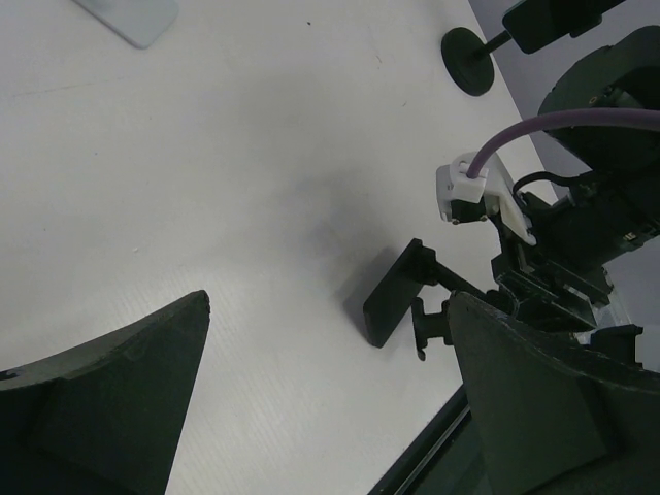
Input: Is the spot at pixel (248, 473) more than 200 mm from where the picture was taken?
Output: yes
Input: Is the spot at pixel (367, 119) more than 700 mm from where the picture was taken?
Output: no
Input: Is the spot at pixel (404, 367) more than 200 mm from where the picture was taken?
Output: yes
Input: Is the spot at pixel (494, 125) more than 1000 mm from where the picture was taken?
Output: no
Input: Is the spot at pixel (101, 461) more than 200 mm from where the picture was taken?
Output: no
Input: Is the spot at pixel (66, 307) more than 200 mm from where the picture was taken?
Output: yes
